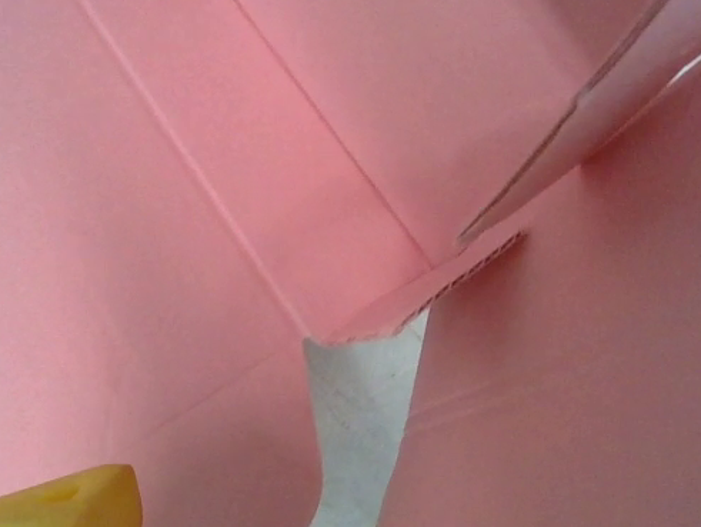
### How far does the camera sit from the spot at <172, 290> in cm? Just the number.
15

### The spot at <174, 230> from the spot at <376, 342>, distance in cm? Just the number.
7

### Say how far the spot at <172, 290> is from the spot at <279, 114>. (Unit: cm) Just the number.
6

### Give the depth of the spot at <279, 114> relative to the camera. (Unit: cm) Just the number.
17

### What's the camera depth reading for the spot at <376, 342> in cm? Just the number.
18

